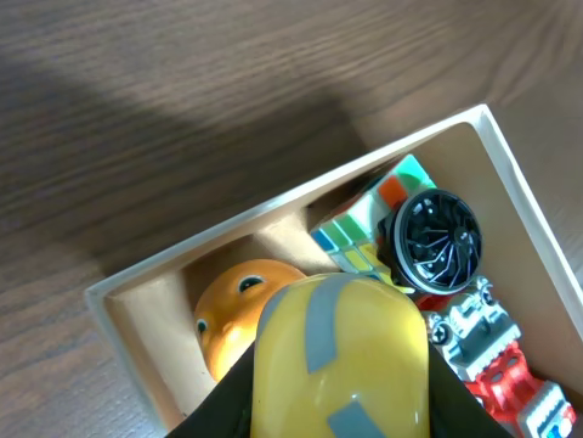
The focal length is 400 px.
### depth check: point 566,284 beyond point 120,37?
nope

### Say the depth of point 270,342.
roughly 7.4 centimetres

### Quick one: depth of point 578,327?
roughly 18.5 centimetres

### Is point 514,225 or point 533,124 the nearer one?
point 514,225

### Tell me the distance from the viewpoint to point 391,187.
roughly 20.6 centimetres

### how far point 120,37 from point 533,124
roughly 34.1 centimetres

